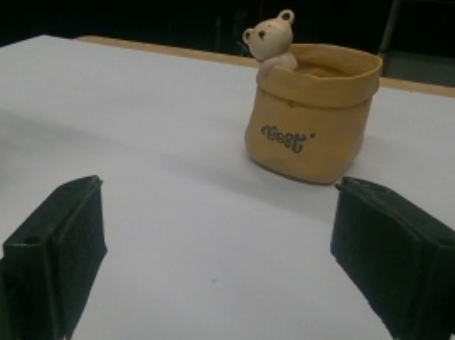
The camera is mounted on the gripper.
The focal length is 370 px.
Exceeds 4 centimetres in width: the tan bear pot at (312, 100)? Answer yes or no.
yes
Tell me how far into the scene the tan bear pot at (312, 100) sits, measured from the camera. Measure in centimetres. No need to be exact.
I'd estimate 22 centimetres.
